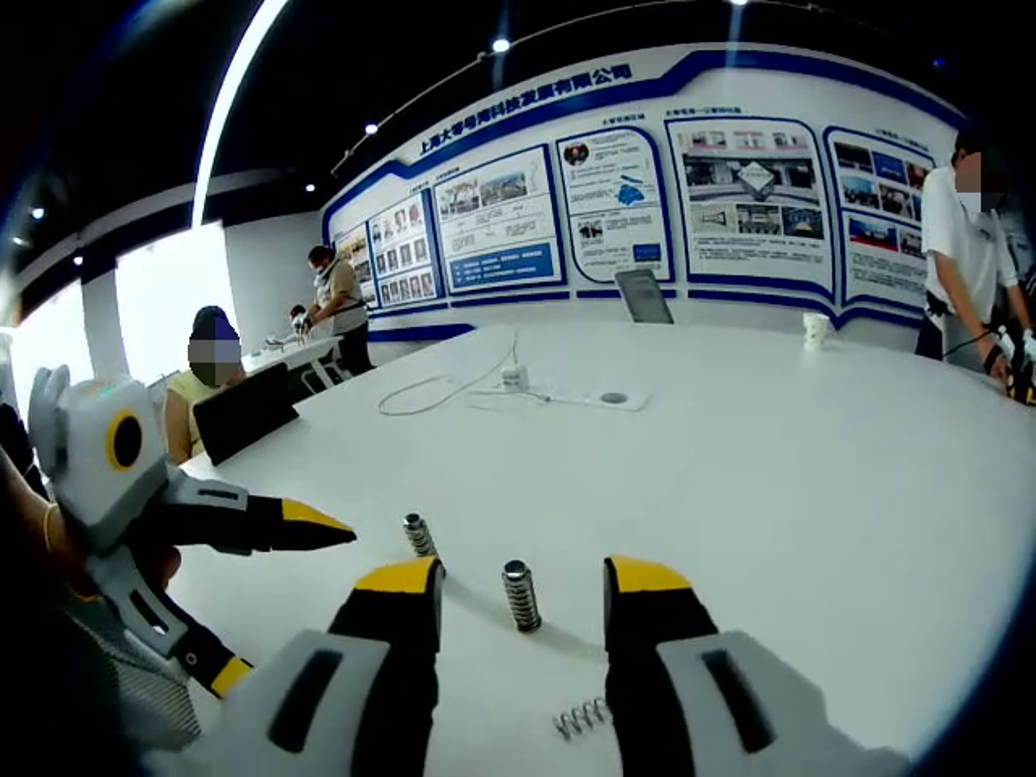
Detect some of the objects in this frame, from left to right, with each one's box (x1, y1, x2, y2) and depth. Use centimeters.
- silver coil spring: [403, 513, 439, 557]; 20.2 cm
- white power adapter: [500, 364, 529, 392]; 54.6 cm
- silver coil spring: [502, 560, 542, 633]; 15.5 cm
- white power strip: [533, 387, 649, 411]; 48.9 cm

